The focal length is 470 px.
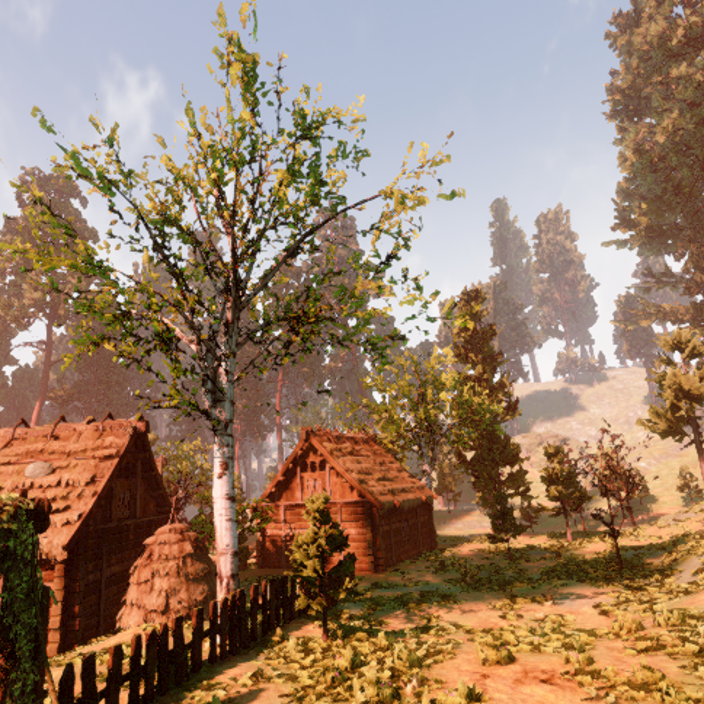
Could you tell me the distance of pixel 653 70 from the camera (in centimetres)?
6148

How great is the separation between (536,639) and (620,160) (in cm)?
7596

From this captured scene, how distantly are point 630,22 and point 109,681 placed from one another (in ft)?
317

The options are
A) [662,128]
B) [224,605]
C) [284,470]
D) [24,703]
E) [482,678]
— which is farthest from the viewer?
[662,128]

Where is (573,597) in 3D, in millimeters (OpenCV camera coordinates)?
(7769, 8652, 16064)

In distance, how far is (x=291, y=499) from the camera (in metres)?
27.9

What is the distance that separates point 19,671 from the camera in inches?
235

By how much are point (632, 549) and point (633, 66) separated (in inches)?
2854

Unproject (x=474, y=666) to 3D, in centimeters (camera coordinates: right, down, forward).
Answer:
(243, 629, 902)

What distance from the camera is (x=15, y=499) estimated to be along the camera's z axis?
6308 mm

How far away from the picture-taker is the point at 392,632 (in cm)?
1302

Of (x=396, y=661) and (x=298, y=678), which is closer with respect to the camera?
(x=298, y=678)

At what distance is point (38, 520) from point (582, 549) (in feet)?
92.0

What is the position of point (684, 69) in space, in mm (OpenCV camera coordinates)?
(37364, -31665, 54279)

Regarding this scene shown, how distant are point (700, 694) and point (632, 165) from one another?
245 feet

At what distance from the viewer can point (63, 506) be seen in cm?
1536

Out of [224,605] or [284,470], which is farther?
[284,470]

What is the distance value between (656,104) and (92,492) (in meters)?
70.4

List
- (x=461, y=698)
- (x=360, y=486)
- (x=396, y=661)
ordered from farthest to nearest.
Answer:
(x=360, y=486) → (x=396, y=661) → (x=461, y=698)

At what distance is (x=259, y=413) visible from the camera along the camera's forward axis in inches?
2942

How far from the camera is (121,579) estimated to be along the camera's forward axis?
17474mm

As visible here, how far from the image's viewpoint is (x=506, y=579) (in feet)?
65.1

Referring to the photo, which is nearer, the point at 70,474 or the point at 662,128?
the point at 70,474
